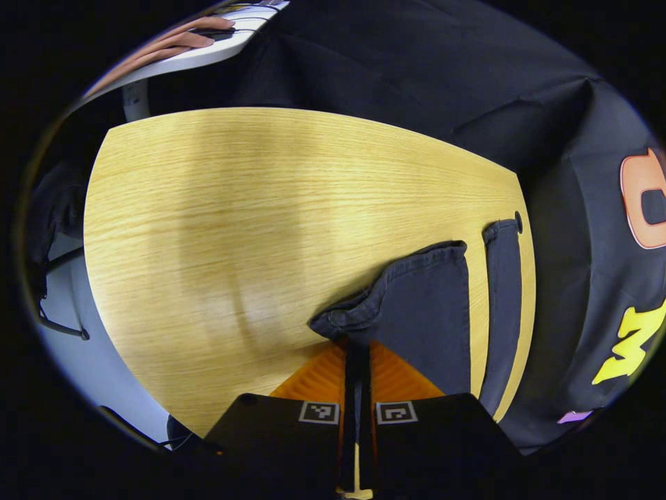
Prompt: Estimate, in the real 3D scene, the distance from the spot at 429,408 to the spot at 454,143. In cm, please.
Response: Approximately 79.8cm.

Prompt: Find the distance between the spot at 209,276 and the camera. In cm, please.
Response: I'd say 11.3cm.

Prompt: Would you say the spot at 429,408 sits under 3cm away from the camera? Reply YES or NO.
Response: NO

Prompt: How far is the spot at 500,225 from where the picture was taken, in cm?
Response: The depth is 27.2cm.

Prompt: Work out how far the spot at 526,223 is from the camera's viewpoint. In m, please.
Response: About 0.393m from the camera.

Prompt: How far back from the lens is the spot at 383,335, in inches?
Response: About 6.0in from the camera.

